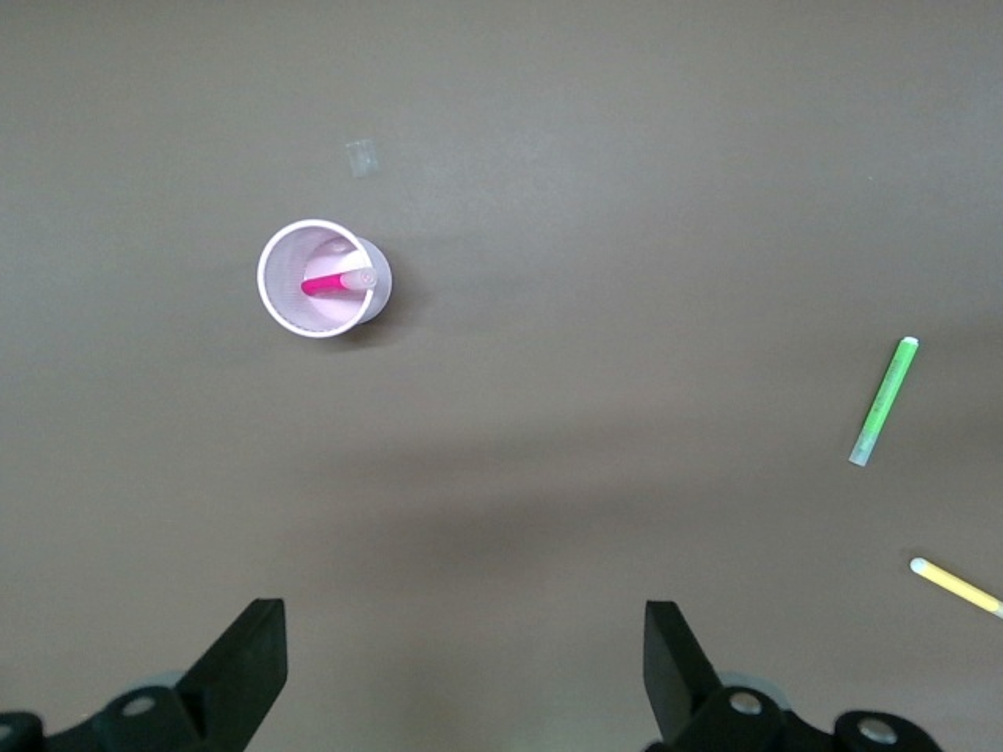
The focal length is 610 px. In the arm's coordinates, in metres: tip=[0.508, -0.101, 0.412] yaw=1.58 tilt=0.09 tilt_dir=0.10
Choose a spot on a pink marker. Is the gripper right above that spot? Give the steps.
Pink marker: pixel (356, 281)
Going straight down, the gripper lands at: (492, 371)
Offset right in the picture ≈ -0.101 m
Offset up in the picture ≈ 0.087 m
Picture right, in the arm's axes = (cos(yaw), sin(yaw)) = (cos(1.58), sin(1.58)) = (-0.009, 1.000)
Picture up, in the arm's axes = (-sin(yaw), cos(yaw)) = (-1.000, -0.009)
Move = offset right · picture right + offset up · picture up = -0.101 · (-0.009, 1.000) + 0.087 · (-1.000, -0.009) = (-0.086, -0.102) m
Goal = tip + move = (0.508, -0.101) + (-0.086, -0.102) = (0.422, -0.203) m
Distance to move = √((-0.086)² + (-0.102)²) = 0.133 m
Lined up (within 0.02 m)? 0.133 ≥ 0.02, so no
